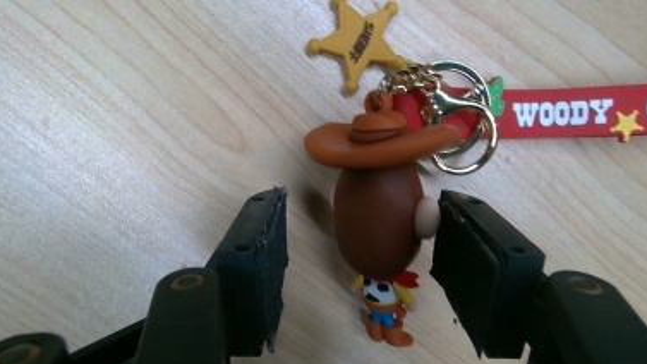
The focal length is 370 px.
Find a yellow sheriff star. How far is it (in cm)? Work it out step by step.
Position in the image: (357, 43)
Edges: (310, 50), (384, 41)
Size in pixels = √((384 - 310)² + (50 - 41)²) = 75 px
True size ≈ 2.3 cm
Distance = focal length · true size / size in pixels = 370 · 2.3 / 75 = 11.3 cm
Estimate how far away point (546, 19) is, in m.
0.13
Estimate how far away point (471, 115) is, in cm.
11.7
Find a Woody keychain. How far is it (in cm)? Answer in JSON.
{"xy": [395, 222], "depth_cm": 8.1}
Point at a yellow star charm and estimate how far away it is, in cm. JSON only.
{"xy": [627, 124], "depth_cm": 12.3}
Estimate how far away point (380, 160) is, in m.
0.08
